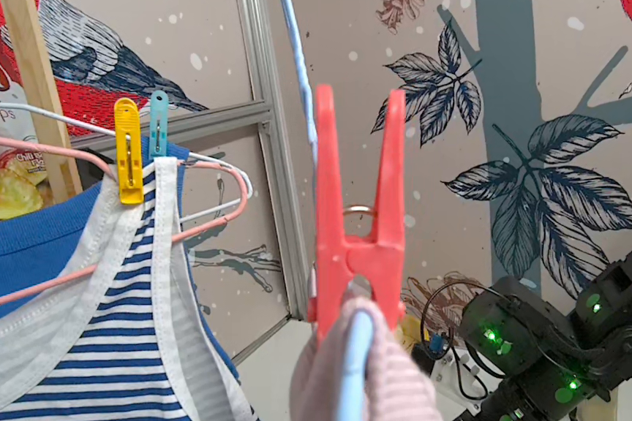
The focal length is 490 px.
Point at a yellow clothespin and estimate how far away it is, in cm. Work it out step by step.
Location: (128, 114)
Endpoints: (125, 98), (132, 204)
Size in pixels = √((132 - 125)² + (204 - 98)²) = 106 px
Actual size ≈ 6.0 cm
Depth = focal length × actual size / size in pixels = 490 × 6.0 / 106 = 27.7 cm
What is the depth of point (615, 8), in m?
0.671
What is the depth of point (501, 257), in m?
0.863
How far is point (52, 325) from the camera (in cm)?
30.5
